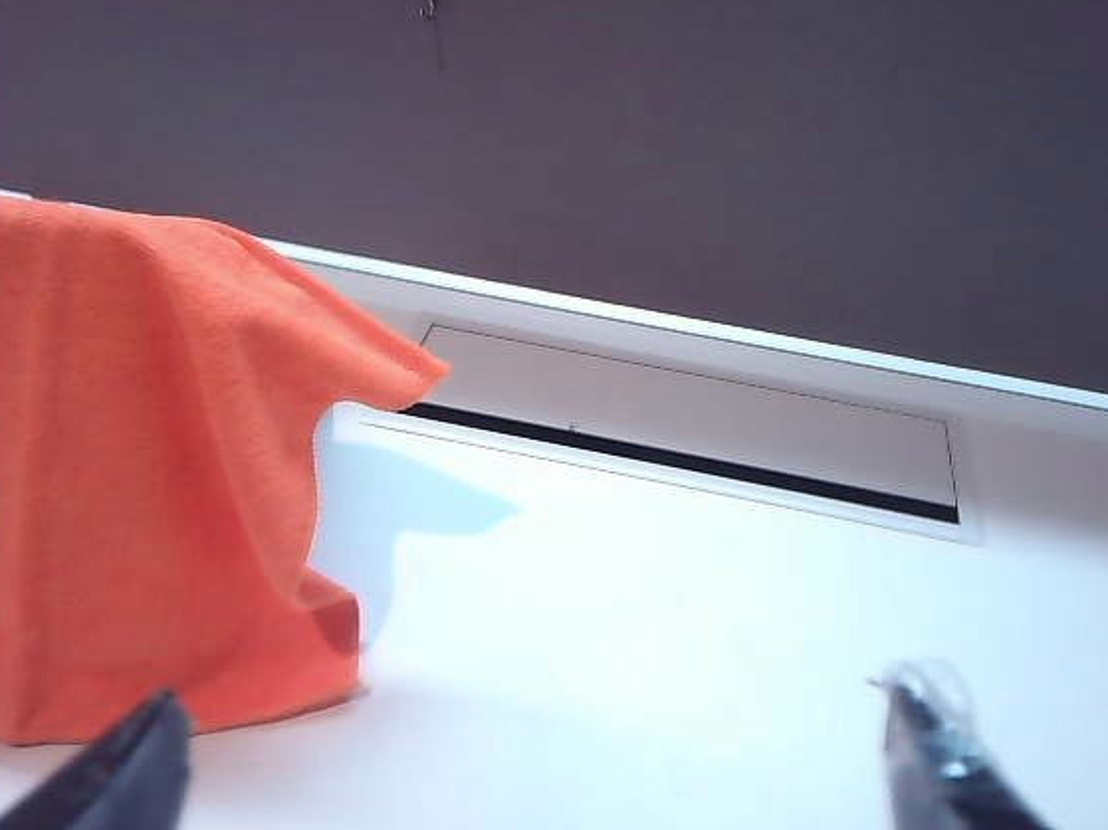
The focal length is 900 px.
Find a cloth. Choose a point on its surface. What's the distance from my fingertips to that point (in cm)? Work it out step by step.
Where the fingertips would meet: pixel (539, 702), depth ≈ 9.6 cm
Cloth: pixel (165, 359), depth ≈ 35.1 cm
Ahead = object depth − fingertip depth = 35.1 − 9.6 = 25.5 cm
Right of the fingertips ≈ -16.9 cm
Down from the fingertips ≈ -3.4 cm
Total distance = √(ahead² + right² + down²) = √(25.5² + (-16.9)² + (-3.4)²) = 30.8 cm
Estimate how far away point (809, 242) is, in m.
0.598
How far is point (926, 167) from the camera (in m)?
0.547
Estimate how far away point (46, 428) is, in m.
0.357
